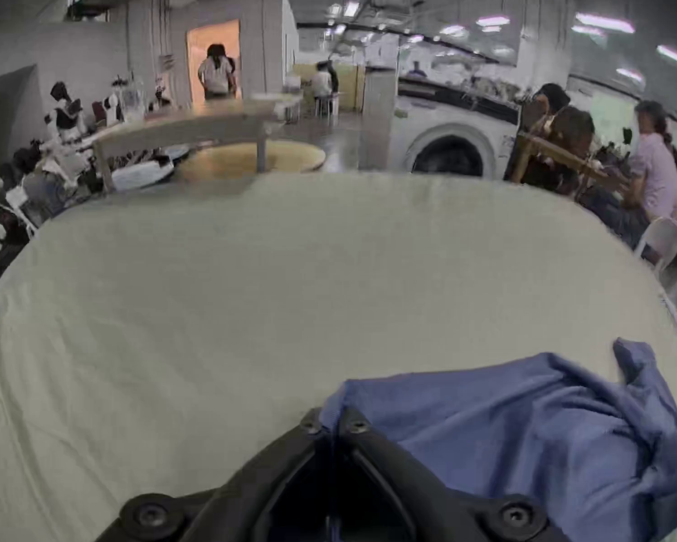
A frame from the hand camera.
Is the surface at (246, 291) less than 20 cm out from the lens?
a. No
b. Yes
a. No

Is the surface at (211, 194) or is the surface at (209, 280) the farther one from the camera?
a. the surface at (209, 280)
b. the surface at (211, 194)
b. the surface at (211, 194)

Camera-wise, the surface at (348, 174) or the surface at (355, 273), which is closer?
a. the surface at (348, 174)
b. the surface at (355, 273)
b. the surface at (355, 273)

Seen from the camera, which is farther off, the surface at (236, 307) or the surface at (284, 240)?
a. the surface at (236, 307)
b. the surface at (284, 240)
b. the surface at (284, 240)

